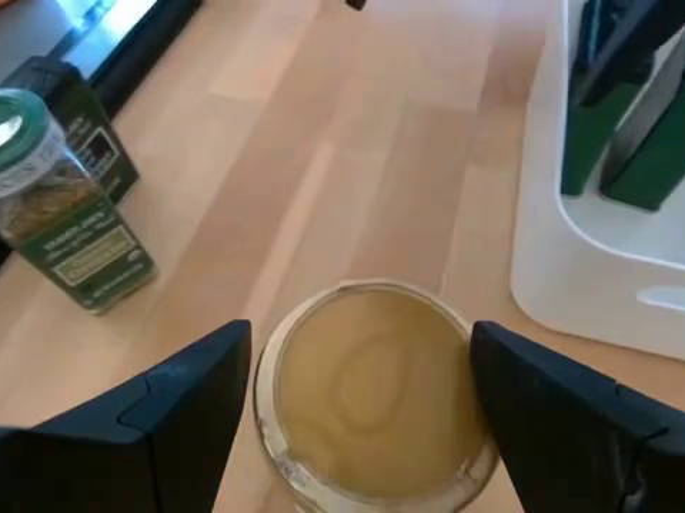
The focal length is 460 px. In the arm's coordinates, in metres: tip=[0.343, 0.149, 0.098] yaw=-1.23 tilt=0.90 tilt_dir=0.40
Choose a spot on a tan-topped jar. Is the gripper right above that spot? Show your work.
Tan-topped jar: pixel (370, 381)
Spot straight below the gripper: (363, 345)
Gap right in the picture ≈ 0.001 m
Gap up in the picture ≈ -0.009 m
Picture right, in the arm's axes = (cos(yaw), sin(yaw)) = (cos(-1.23), sin(-1.23)) = (0.334, -0.942)
Picture up, in the arm's axes = (-sin(yaw), cos(yaw)) = (0.942, 0.334)
Move = gap right × picture right + gap up × picture up = 0.001 × (0.334, -0.942) + (-0.009) × (0.942, 0.334) = (-0.008, -0.004) m
Target = tip + move = (0.343, 0.149) + (-0.008, -0.004) = (0.335, 0.145) m
Distance to move = √((-0.008)² + (-0.004)²) = 0.009 m
Lined up (within 0.02 m)? 0.009 < 0.02, so yes
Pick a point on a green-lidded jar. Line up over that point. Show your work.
Green-lidded jar: pixel (39, 200)
Spot straight below the gripper: (363, 345)
Gap right in the picture ≈ -0.121 m
Gap up in the picture ≈ 0.072 m
Picture right, in the arm's axes = (cos(yaw), sin(yaw)) = (cos(-1.23), sin(-1.23)) = (0.334, -0.942)
Picture up, in the arm's axes = (-sin(yaw), cos(yaw)) = (0.942, 0.334)
Move = gap right × picture right + gap up × picture up = -0.121 × (0.334, -0.942) + 0.072 × (0.942, 0.334) = (0.027, 0.138) m
Target = tip + move = (0.343, 0.149) + (0.027, 0.138) = (0.370, 0.287) m
Distance to move = √(0.027² + 0.138²) = 0.141 m
Already lined up (within 0.02 m)? 0.141 ≥ 0.02, so no
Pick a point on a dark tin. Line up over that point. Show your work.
Dark tin: pixel (74, 120)
Spot straight below the gripper: (363, 345)
Gap right in the picture ≈ -0.139 m
Gap up in the picture ≈ 0.143 m
Picture right, in the arm's axes = (cos(yaw), sin(yaw)) = (cos(-1.23), sin(-1.23)) = (0.334, -0.942)
Picture up, in the arm's axes = (-sin(yaw), cos(yaw)) = (0.942, 0.334)
Move = gap right × picture right + gap up × picture up = -0.139 × (0.334, -0.942) + 0.143 × (0.942, 0.334) = (0.088, 0.179) m
Target = tip + move = (0.343, 0.149) + (0.088, 0.179) = (0.431, 0.328) m
Distance to move = √(0.088² + 0.179²) = 0.199 m
Already lined up (within 0.02 m)? 0.199 ≥ 0.02, so no
